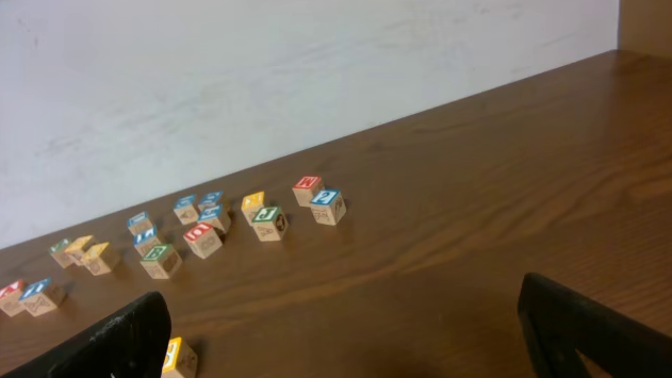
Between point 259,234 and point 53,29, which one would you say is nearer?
point 259,234

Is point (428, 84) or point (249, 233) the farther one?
point (428, 84)

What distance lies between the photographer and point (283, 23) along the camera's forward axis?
0.524 meters

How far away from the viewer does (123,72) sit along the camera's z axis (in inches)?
20.84

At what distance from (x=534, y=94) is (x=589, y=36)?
16.7 centimetres

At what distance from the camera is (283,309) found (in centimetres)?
32.4

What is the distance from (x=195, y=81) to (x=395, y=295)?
455 mm

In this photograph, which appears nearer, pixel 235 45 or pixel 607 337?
pixel 607 337

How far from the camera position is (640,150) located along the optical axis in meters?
0.365

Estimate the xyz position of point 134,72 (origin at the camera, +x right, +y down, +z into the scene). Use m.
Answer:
(-0.314, -0.181, 0.531)

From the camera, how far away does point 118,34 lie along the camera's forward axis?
0.504 meters

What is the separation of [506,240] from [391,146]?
25.9 cm

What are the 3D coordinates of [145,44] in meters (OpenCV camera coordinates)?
(-0.287, -0.219, 0.514)

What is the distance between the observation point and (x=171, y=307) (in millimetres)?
371

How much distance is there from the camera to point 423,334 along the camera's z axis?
26.3 centimetres

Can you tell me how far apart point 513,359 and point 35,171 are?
74.4 cm

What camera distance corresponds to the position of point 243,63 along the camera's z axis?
54.3 centimetres

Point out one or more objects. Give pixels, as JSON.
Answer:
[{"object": "yellowish cube", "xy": [177, 358]}]
